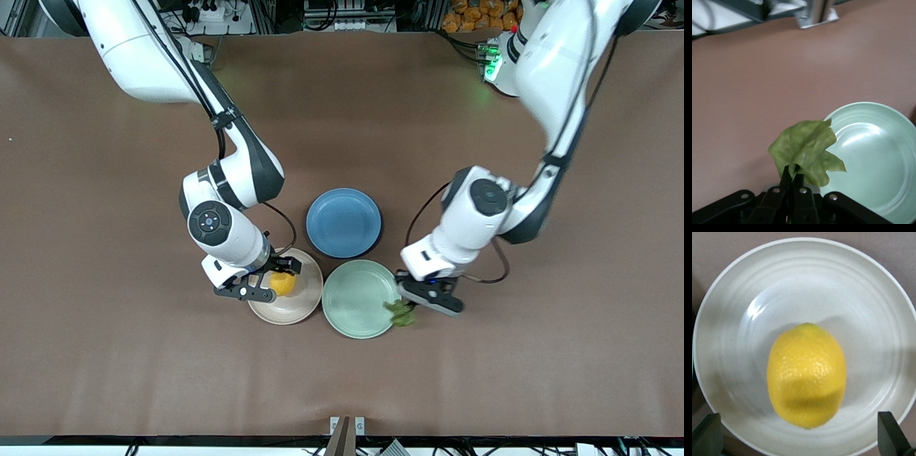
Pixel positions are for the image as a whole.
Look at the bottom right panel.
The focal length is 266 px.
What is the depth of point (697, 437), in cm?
12.0
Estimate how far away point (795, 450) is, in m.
0.243
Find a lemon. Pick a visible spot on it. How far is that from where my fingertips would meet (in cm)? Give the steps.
Where the fingertips would meet: pixel (800, 415), depth ≈ 16.4 cm
Lemon: pixel (807, 374), depth ≈ 18.4 cm
Ahead = object depth − fingertip depth = 18.4 − 16.4 = 2.0 cm
Right of the fingertips ≈ 0.4 cm
Down from the fingertips ≈ -2.1 cm
Distance = √(ahead² + right² + down²) = √(2.0² + 0.4² + (-2.1)²) = 2.9 cm
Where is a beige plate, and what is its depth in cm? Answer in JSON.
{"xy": [803, 250], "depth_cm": 21.7}
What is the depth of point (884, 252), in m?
0.226
